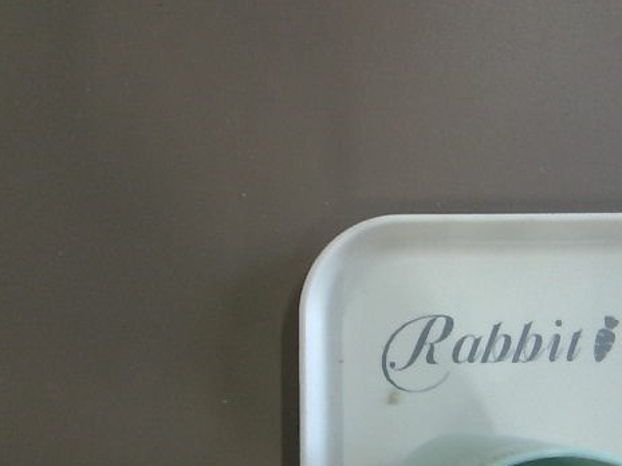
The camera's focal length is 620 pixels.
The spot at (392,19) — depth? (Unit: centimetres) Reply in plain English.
The spot at (392,19) appears at a camera distance of 23.8 cm.

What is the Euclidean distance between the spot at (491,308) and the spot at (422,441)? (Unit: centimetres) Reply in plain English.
distance from the spot at (491,308) to the spot at (422,441) is roughly 5.4 cm

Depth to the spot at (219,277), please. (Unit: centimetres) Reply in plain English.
The spot at (219,277) is at a depth of 22.7 cm.

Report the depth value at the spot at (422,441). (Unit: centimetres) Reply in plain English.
In this image, the depth of the spot at (422,441) is roughly 22.0 cm.

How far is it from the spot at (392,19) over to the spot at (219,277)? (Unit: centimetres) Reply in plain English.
The estimated distance from the spot at (219,277) to the spot at (392,19) is 11.7 cm.

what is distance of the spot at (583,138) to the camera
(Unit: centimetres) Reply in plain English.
The image puts the spot at (583,138) at a depth of 23.3 cm.

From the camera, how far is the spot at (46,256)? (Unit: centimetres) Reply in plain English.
The spot at (46,256) appears at a camera distance of 22.8 cm.

